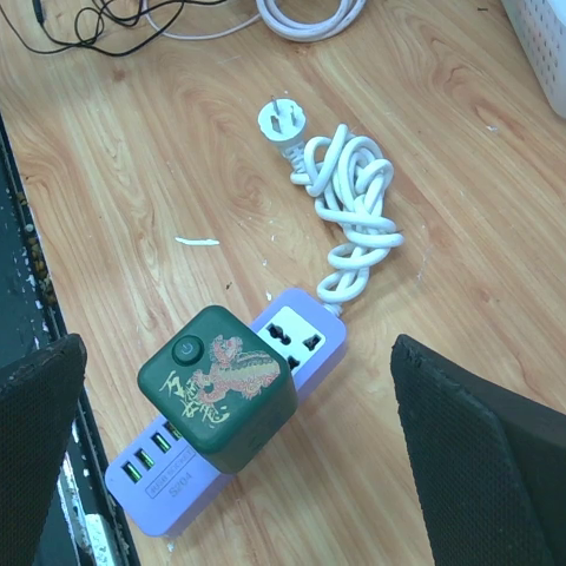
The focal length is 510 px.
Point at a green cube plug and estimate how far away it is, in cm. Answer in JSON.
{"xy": [216, 383], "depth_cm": 23.0}
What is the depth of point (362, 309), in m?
0.34
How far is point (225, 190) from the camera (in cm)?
39.5
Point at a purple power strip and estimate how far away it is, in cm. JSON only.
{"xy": [310, 336], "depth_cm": 29.9}
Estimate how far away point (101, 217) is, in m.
0.40
